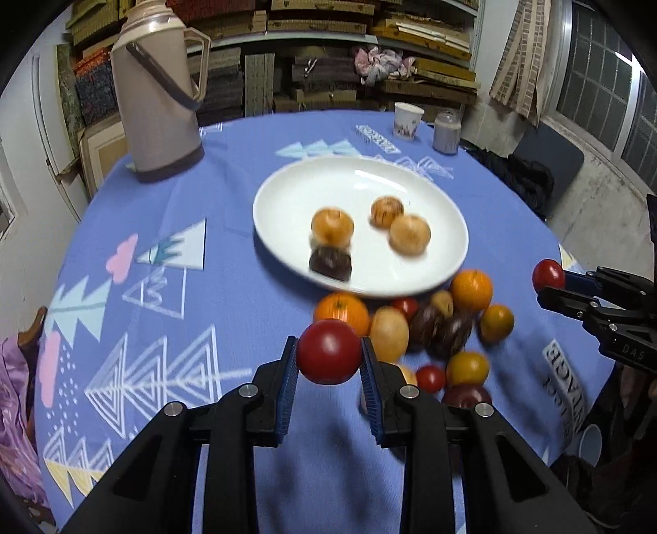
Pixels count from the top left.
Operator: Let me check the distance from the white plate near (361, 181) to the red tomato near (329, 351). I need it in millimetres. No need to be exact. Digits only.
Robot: 315
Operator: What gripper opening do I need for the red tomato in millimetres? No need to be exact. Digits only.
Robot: 28
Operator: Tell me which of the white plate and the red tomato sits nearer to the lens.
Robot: red tomato
